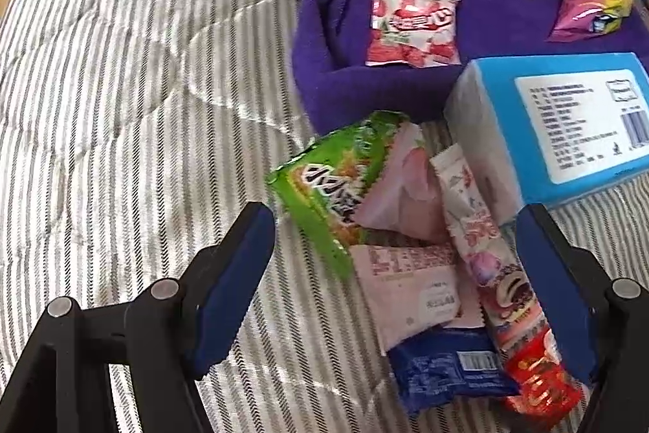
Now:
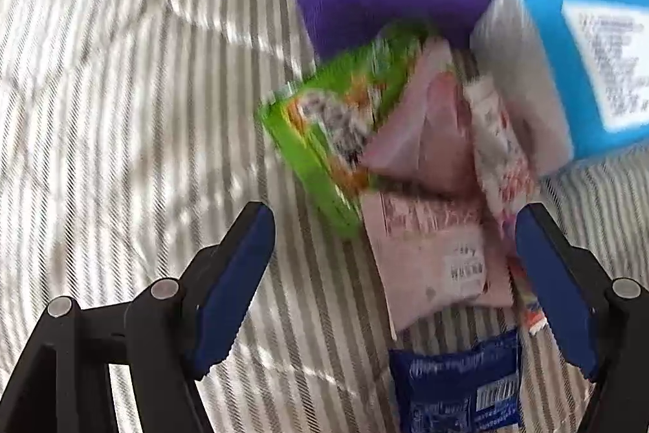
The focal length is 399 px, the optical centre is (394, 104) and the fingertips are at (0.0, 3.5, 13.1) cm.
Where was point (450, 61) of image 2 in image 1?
[421, 138]
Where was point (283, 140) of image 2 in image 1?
[290, 201]
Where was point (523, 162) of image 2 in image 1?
[485, 212]
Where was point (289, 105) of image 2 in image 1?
[294, 172]
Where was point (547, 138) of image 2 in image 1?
[503, 194]
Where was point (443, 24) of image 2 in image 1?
[418, 101]
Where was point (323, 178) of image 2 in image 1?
[324, 232]
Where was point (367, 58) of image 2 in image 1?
[354, 139]
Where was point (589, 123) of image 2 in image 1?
[539, 180]
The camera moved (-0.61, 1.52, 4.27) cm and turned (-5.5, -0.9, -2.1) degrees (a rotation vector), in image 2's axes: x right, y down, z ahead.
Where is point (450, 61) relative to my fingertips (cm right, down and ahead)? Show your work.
In image 1: (421, 138)
Lens distortion: small
Corrected for the turn = (421, 138) rotated by (5.5, 0.9, 2.1) degrees = (427, 101)
Shift in y = 101 - 61 = 40 px
Pixels from centre = 101 - 104 = -3 px
Depth = (focal length · move down - pixels from centre · move ahead) / shift = (399 · 1.52 - (-3) · 4.27) / 40 = (606.48 - (-12.81)) / 40 = 619.29 / 40 = 15.5 cm
Right of the camera = (x - centre x) · depth / focal length = (450 - 394) · 15.5 / 399 = 2.2 cm
Down from the camera = (y - centre y) · depth / focal length = (61 - 104) · 15.5 / 399 = -1.7 cm
Offset = (right, down, depth) - fingertips = (2.2, -1.7, 15.5) - (0.0, 3.5, 13.1) = (2.2, -5.2, 2.4) cm
Between the fingers? no
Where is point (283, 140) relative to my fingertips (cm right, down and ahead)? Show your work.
In image 1: (290, 201)
Lens distortion: too large to triangulate
Depth by eye ≈ 16.4 cm
Right of the camera = (x - centre x) · depth / focal length = (283 - 394) · 16.4 / 399 = -4.6 cm
Down from the camera = (y - centre y) · depth / focal length = (140 - 104) · 16.4 / 399 = 1.5 cm
Offset = (right, down, depth) - fingertips = (-4.6, 1.5, 16.4) - (0.0, 3.5, 13.1) = (-4.6, -2.0, 3.3) cm
Between the fingers? no
